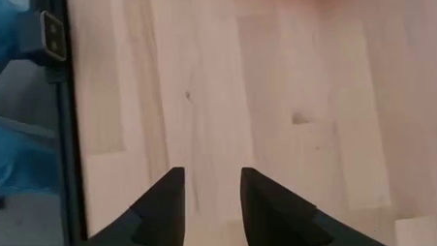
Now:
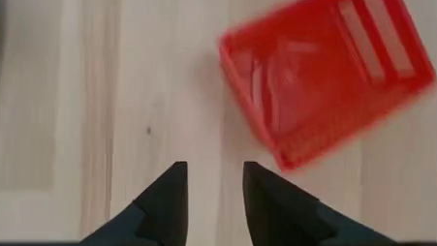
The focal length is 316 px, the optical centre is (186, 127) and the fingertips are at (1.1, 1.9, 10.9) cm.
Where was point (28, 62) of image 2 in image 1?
[96, 63]
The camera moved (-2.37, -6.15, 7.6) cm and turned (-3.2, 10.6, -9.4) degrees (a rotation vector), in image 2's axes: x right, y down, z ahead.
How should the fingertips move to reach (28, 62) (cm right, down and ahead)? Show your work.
Same point in image 1: (96, 63)
Lens distortion: small
Without the rotation = (96, 63) rotated by (3.2, -10.6, 9.4) degrees = (41, 19)
Disparity in y = 19 − 62 = -43 px
Pixels from centre = 19 − 127 = -108 px
Depth = (focal length × move down − pixels from centre × move ahead) / disparity = (316 × (-6.15) − (-108) × 7.6) / (-43) = (-1943.4 − (-820.8)) / (-43) = -1122.6 / (-43) = 26.1 cm
Right of the camera ≈ -13.3 cm
Down from the camera ≈ -5.4 cm
Offset = (right, down, depth) − fingertips = (-13.3, -5.4, 26.1) − (1.1, 1.9, 10.9) = (-14.4, -7.3, 15.2) cm
If I closed now, would that point be between the fingertips? no
